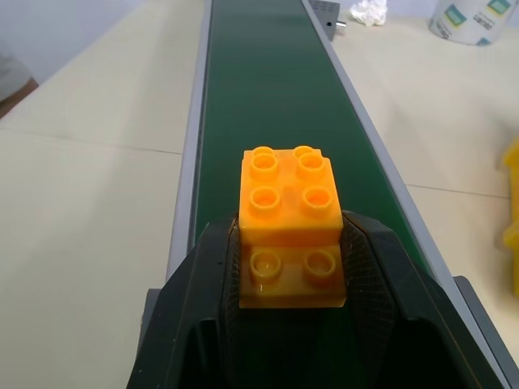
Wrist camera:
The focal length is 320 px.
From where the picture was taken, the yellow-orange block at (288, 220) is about 9.7 cm away.
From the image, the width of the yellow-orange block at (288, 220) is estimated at 3.0 cm.
